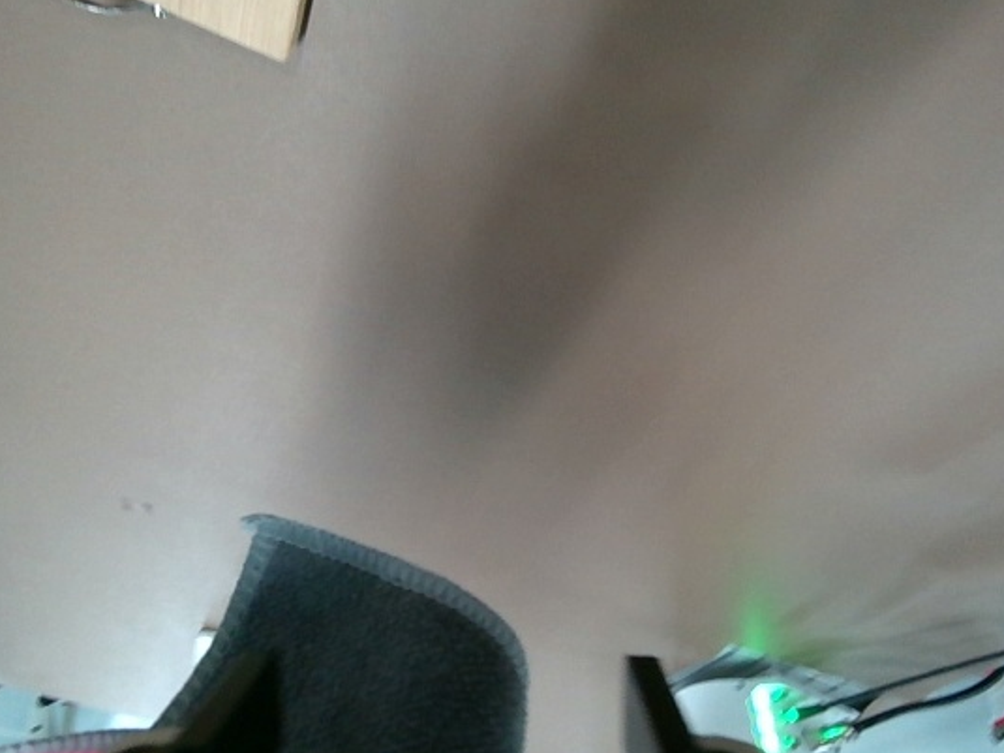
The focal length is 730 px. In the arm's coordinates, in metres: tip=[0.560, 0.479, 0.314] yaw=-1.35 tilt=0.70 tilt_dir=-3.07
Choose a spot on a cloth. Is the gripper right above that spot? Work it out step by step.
Cloth: pixel (380, 714)
Going straight down, the gripper lands at: (456, 680)
Gap right in the image ≈ -0.014 m
Gap up in the image ≈ 0.008 m, ignoring height (the point only appears below the landing spot because of the viewpoint)
Image right, in the arm's axes = (cos(yaw), sin(yaw)) = (cos(-1.35), sin(-1.35)) = (0.219, -0.976)
Image up, in the arm's axes = (-sin(yaw), cos(yaw)) = (0.976, 0.219)
Move = gap right · image right + gap up · image up = -0.014 · (0.219, -0.976) + 0.008 · (0.976, 0.219) = (0.005, 0.015) m
Target = tip + move = (0.560, 0.479) + (0.005, 0.015) = (0.565, 0.494) m
Length of the move = √(0.005² + 0.015²) = 0.016 m
Lined up (within 0.02 m)? 0.016 < 0.02, so yes
